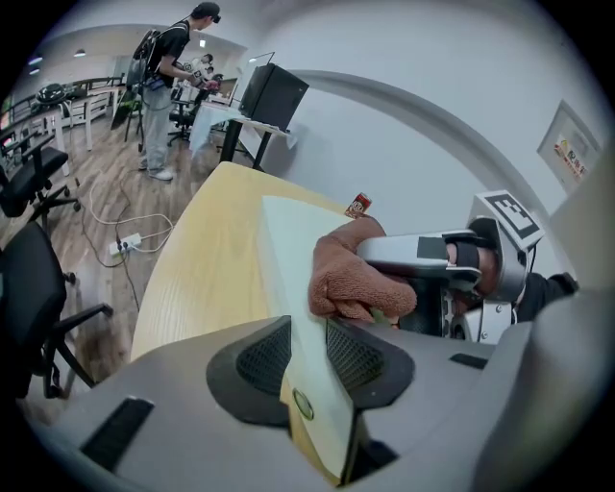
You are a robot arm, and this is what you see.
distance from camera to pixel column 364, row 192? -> Close to 40.8 inches.
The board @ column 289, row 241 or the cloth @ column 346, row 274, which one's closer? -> Going with the cloth.
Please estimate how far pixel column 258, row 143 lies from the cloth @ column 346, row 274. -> Somewhere around 107.6 inches.
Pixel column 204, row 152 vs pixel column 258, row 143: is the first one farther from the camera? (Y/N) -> N.
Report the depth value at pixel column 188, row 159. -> Roughly 55.6 inches from the viewpoint.
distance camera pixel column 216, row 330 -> The depth is 4.5 inches.
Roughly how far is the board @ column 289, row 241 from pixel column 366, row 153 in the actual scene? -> They're about 45.8 inches apart.
